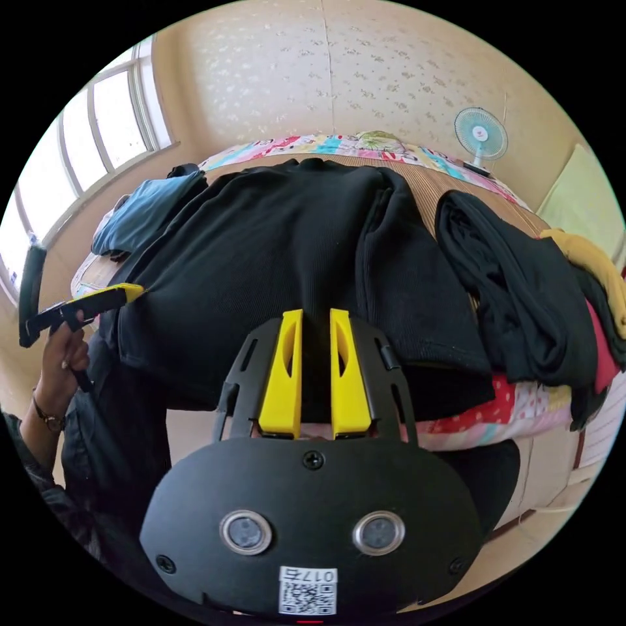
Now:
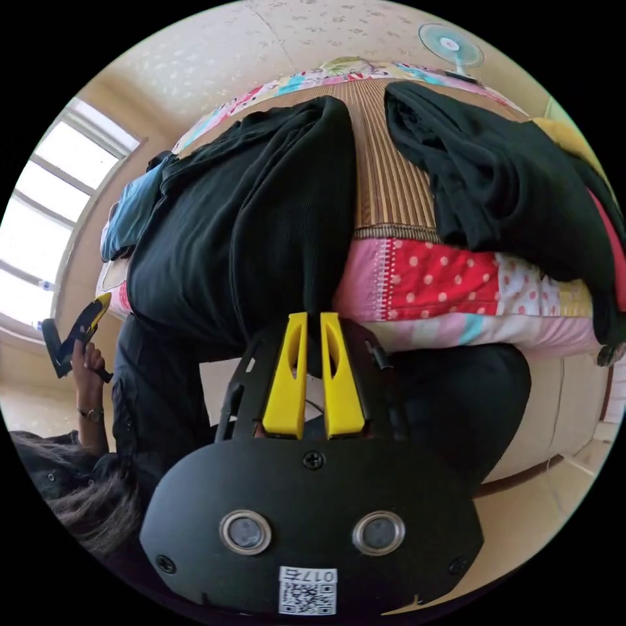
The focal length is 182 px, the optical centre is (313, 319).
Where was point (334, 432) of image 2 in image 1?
on the gripper
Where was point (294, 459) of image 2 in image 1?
on the gripper
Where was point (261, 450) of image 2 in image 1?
on the gripper
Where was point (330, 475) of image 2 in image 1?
on the gripper
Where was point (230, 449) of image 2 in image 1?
on the gripper
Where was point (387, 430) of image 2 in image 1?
on the gripper
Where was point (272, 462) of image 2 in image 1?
on the gripper
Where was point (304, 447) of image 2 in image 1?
on the gripper
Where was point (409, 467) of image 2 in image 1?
on the gripper
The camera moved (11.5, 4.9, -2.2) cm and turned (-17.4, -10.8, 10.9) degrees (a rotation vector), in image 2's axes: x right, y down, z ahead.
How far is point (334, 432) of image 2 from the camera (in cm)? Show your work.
Same point in image 1: it moves with the camera, so can't triangulate
Depth by eye ~ 5.8 cm
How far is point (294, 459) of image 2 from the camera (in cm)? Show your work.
Same point in image 1: it moves with the camera, so can't triangulate
Depth by eye ~ 4.4 cm
